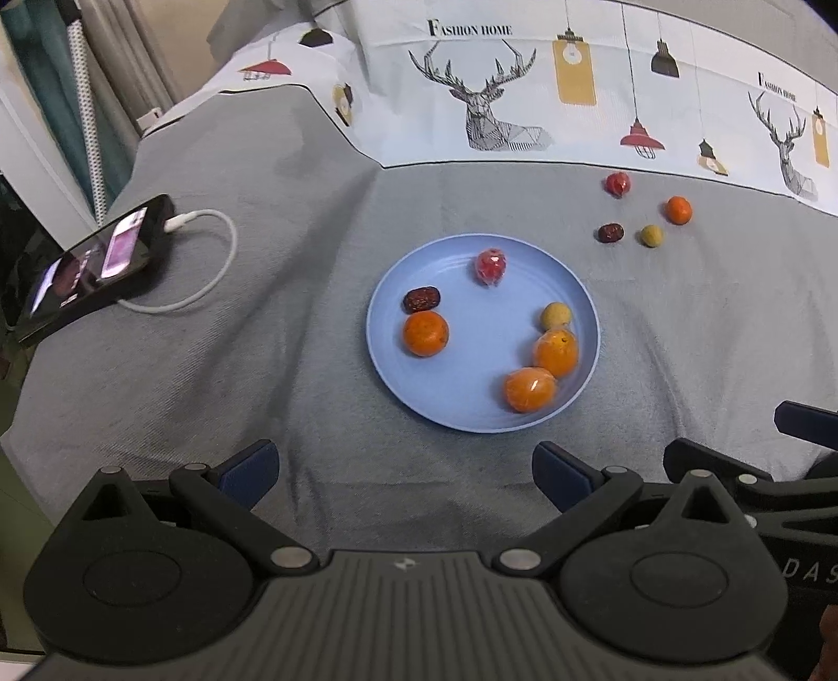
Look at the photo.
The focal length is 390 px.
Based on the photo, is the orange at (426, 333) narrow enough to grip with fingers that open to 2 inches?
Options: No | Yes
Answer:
Yes
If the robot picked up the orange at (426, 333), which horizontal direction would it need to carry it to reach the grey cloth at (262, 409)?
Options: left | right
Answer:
left
